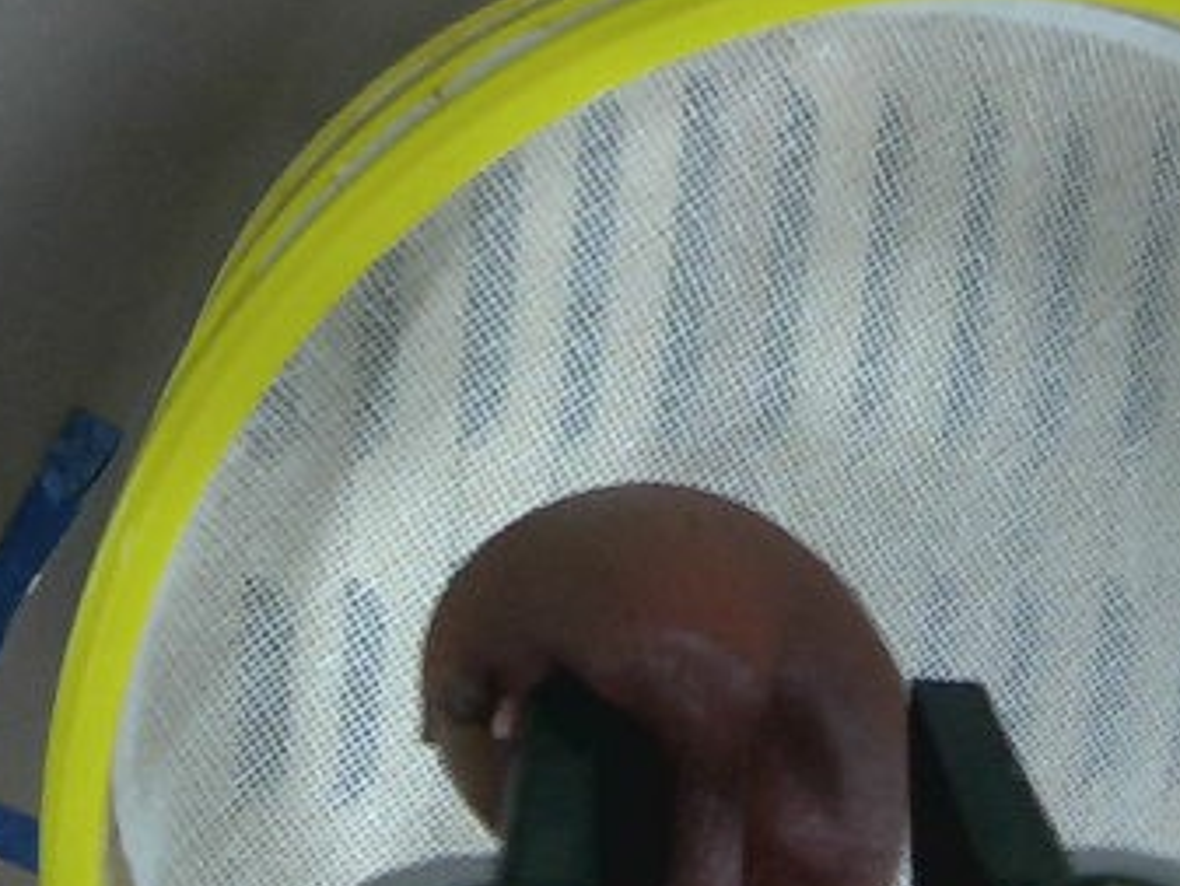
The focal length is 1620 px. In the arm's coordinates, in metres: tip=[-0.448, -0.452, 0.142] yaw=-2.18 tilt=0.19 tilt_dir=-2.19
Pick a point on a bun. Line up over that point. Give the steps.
Bun: at (656, 632)
Where the gripper would land: (755, 795)
Offset right in the picture ≈ -0.010 m
Offset up in the picture ≈ 0.018 m
Picture right, in the arm's axes = (cos(yaw), sin(yaw)) = (cos(-2.18), sin(-2.18)) = (-0.572, -0.820)
Picture up, in the arm's axes = (-sin(yaw), cos(yaw)) = (0.820, -0.572)
Move = offset right · picture right + offset up · picture up = -0.010 · (-0.572, -0.820) + 0.018 · (0.820, -0.572) = (0.020, -0.002) m
New position = tip + move = (-0.448, -0.452) + (0.020, -0.002) = (-0.428, -0.454) m
Distance to move = √(0.020² + (-0.002)²) = 0.02010 m
Already lined up (within 0.02 m)? 0.02010 ≥ 0.02, so no
